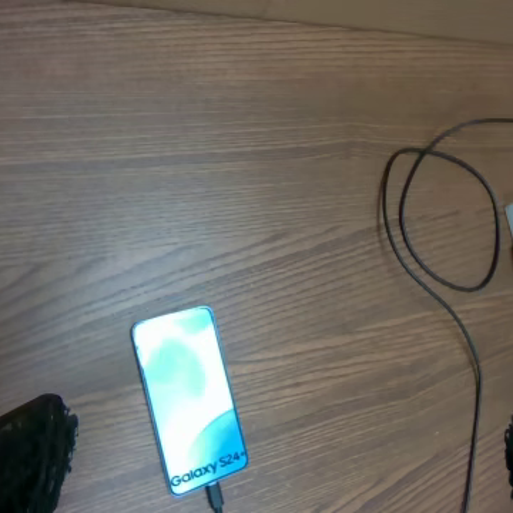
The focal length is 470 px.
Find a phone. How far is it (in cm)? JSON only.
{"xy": [174, 339], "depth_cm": 43.1}
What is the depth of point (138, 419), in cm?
41.2
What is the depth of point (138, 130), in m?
0.459
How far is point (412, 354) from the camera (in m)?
0.554
